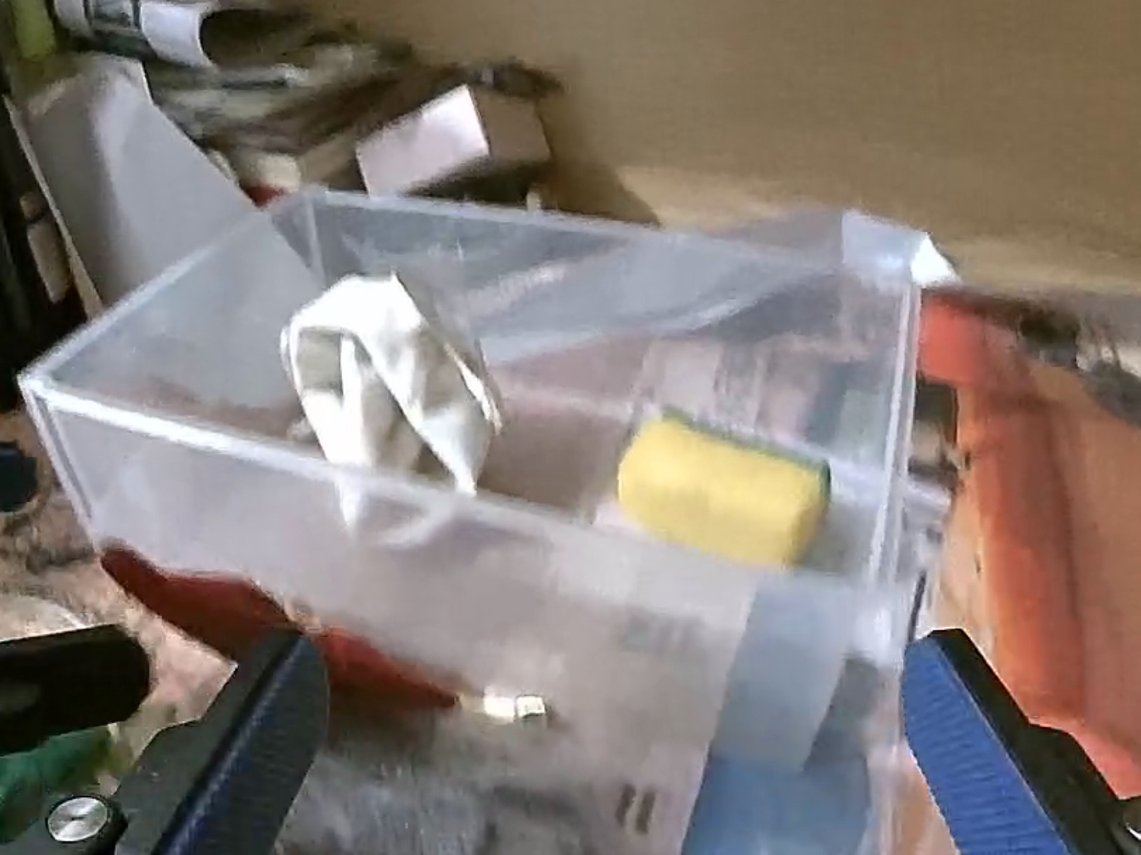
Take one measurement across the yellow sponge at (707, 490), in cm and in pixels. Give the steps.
Real size ≈ 6.6 cm
Edges: (619, 460), (818, 528)
Size in pixels = sqrt((818 - 619)^2 + (528 - 460)^2) = 210 px
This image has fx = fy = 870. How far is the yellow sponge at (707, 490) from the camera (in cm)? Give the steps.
Distance = focal length * real size / size in pixels = 870 * 6.6 / 210 = 27.3 cm
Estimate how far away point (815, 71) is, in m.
0.38
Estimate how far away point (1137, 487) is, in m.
0.30
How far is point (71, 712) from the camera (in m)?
0.12
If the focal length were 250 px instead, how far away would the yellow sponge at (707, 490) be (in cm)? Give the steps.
Distance = focal length * real size / size in pixels = 250 * 6.6 / 210 = 7.9 cm
